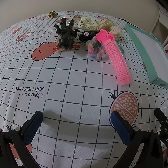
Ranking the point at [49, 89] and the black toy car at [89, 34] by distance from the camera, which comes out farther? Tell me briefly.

The black toy car at [89, 34], by depth.

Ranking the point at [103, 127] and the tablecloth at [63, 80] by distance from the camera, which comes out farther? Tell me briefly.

The tablecloth at [63, 80], by depth.

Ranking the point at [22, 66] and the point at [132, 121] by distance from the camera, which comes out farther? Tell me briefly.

The point at [22, 66], by depth.

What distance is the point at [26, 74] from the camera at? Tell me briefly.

Maybe 5 inches.

